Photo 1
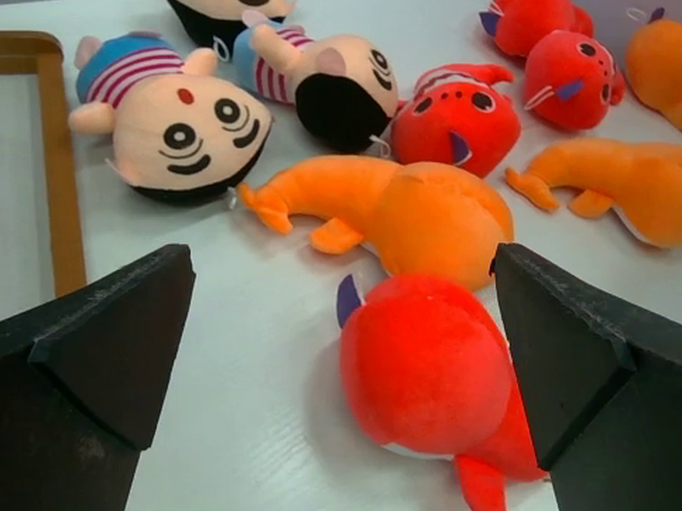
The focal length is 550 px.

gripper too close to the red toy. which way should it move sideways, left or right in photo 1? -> Left.
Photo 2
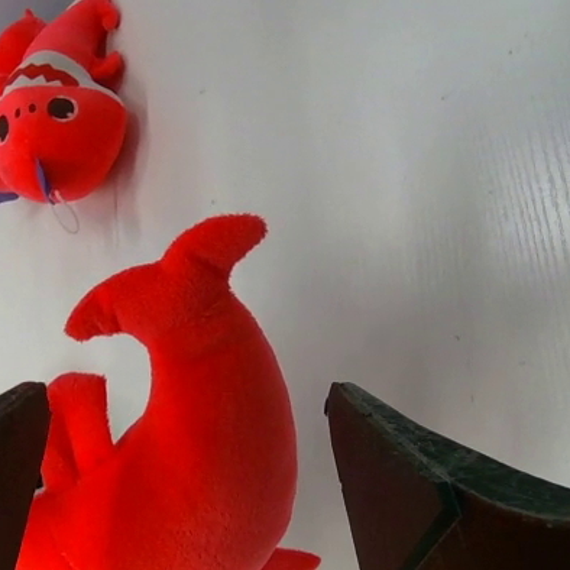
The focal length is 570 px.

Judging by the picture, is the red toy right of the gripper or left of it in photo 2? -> Left.
